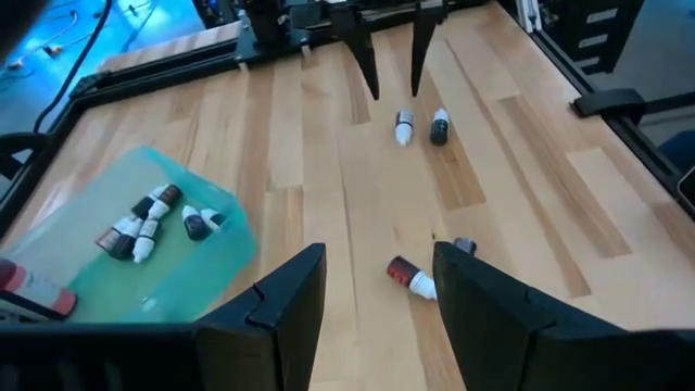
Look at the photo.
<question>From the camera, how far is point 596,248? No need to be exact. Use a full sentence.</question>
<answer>Point 596,248 appears at a camera distance of 11 in.</answer>
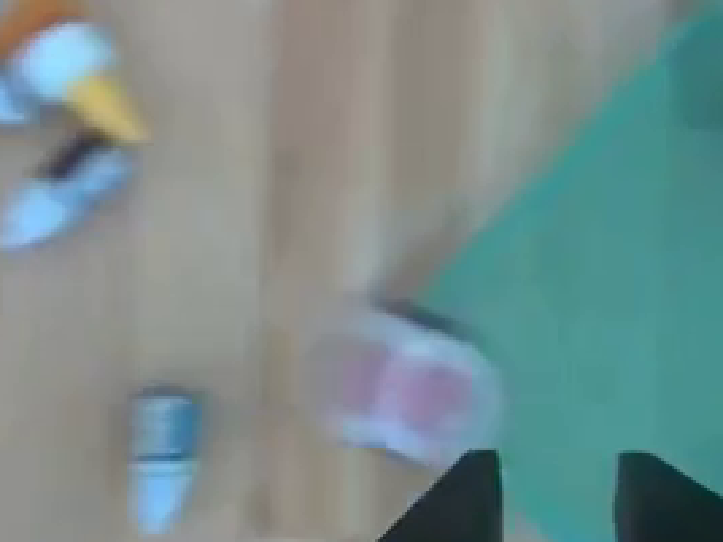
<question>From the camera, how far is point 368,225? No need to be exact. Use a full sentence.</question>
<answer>Point 368,225 appears at a camera distance of 14 in.</answer>
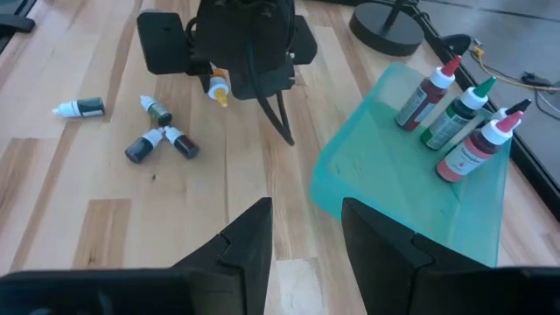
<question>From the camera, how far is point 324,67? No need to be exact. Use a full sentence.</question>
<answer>Point 324,67 appears at a camera distance of 19 in.</answer>
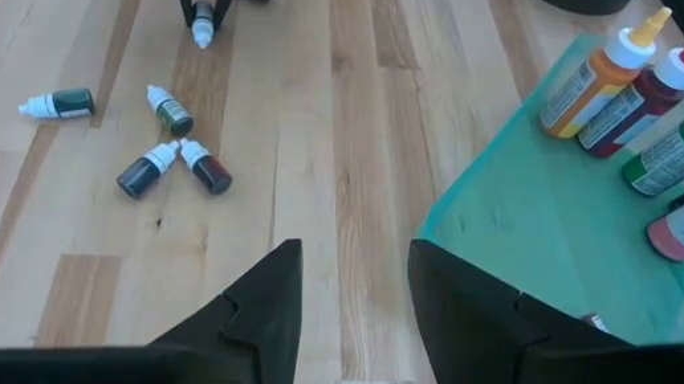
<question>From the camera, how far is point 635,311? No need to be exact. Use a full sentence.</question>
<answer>Point 635,311 appears at a camera distance of 12 in.</answer>
